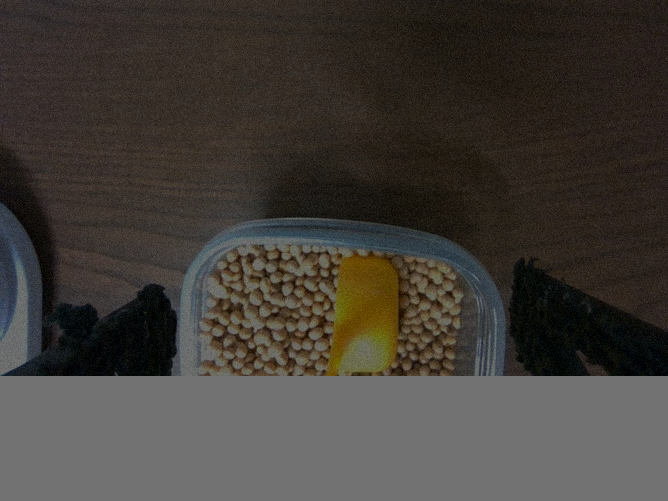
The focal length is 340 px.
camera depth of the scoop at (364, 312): 165 mm
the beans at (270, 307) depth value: 177 mm
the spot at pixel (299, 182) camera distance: 234 mm
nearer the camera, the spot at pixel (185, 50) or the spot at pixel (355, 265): The spot at pixel (355, 265)
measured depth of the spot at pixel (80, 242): 257 mm
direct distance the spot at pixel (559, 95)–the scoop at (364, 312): 181 mm
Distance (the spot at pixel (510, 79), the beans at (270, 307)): 200 mm
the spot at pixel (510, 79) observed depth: 214 mm
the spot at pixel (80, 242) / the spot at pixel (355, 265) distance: 220 mm
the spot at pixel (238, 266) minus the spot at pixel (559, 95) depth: -34 mm
